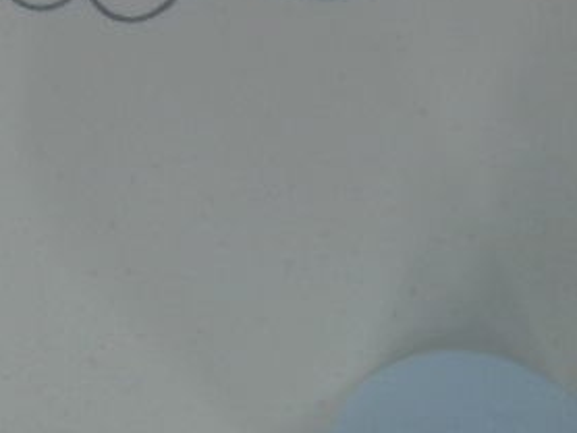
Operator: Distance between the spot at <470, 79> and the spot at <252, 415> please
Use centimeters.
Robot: 8.5 centimeters
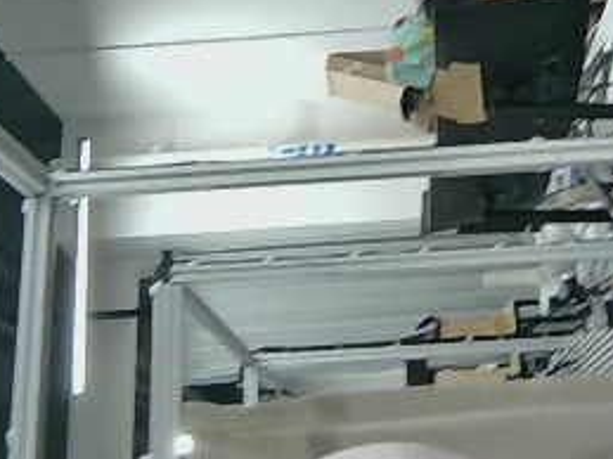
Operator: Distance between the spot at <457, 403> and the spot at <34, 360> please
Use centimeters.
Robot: 81.5 centimeters
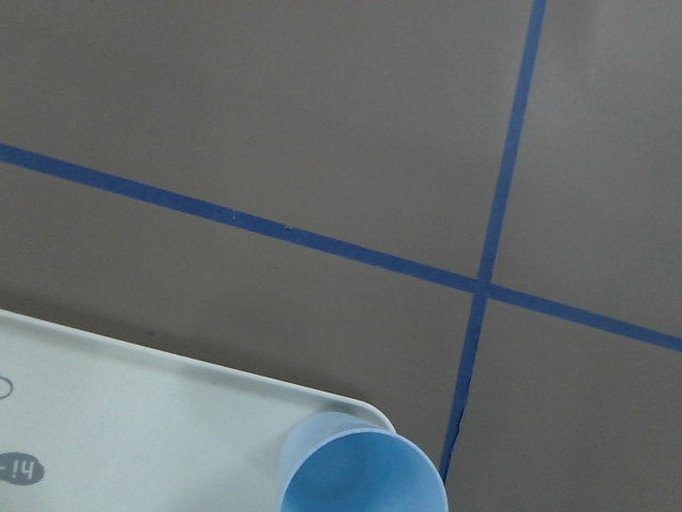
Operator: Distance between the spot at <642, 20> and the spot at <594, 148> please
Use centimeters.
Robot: 11.4 centimeters
